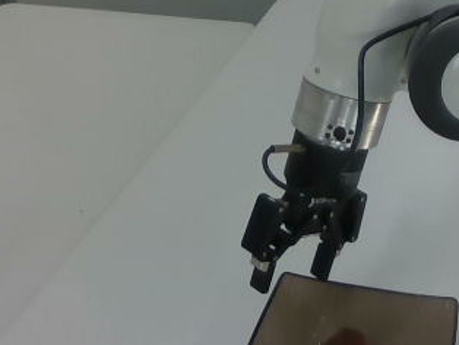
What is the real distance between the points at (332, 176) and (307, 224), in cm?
5.9
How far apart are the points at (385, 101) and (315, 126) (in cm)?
6.8
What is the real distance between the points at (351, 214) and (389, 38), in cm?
21.5
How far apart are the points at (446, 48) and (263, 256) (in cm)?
26.6
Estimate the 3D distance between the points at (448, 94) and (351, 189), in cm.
17.4
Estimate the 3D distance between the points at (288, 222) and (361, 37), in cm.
19.9
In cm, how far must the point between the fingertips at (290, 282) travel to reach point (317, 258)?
4.7
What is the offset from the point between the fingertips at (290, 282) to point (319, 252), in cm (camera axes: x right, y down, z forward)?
3.3, -3.1, 2.3
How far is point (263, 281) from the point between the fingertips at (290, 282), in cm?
5.2
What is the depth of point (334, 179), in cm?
84.5
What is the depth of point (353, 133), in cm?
82.0
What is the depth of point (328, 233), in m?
0.925
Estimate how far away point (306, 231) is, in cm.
88.0
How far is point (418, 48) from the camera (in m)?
0.757
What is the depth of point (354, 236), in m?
0.950
